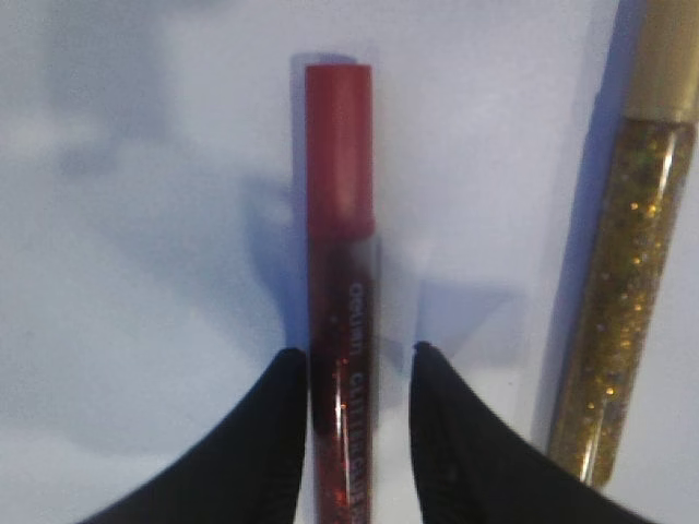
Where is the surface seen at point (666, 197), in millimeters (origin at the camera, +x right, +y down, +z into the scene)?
(62, -9, 106)

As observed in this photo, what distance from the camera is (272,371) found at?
0.341 feet

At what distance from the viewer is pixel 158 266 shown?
0.385 feet

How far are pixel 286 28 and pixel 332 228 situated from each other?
0.039 metres

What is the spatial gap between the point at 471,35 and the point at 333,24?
27 mm

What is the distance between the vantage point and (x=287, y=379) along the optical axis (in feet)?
0.330

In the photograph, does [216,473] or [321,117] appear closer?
[216,473]

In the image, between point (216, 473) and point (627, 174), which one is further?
point (627, 174)

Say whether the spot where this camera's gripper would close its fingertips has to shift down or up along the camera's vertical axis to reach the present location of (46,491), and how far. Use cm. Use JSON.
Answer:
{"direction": "down", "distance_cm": 3.0}

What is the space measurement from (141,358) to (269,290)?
0.112 feet

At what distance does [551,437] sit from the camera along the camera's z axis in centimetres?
13.6

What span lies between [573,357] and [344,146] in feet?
0.237

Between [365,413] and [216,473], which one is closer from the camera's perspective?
[216,473]

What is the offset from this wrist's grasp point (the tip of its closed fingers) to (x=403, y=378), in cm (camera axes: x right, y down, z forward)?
(1.1, 0.1, 1.0)

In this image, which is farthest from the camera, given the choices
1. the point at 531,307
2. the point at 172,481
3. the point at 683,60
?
the point at 531,307

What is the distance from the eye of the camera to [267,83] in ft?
0.349

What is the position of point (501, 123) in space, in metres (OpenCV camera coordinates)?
(0.031, -0.025, 0.111)

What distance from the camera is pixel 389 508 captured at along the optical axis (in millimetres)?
143

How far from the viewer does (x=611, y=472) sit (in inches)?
5.12

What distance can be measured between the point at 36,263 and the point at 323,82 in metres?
0.073

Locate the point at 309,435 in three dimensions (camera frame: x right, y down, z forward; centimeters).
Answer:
(-0.9, 4.4, 12.4)

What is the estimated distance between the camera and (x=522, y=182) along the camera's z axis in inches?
4.55

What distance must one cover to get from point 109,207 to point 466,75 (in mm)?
78

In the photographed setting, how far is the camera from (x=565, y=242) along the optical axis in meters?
0.121

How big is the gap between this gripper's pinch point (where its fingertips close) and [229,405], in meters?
0.033

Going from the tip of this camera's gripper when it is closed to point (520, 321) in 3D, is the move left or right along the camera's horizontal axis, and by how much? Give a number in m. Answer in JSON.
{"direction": "right", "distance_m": 0.038}

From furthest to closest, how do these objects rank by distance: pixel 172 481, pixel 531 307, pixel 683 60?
pixel 531 307 → pixel 683 60 → pixel 172 481
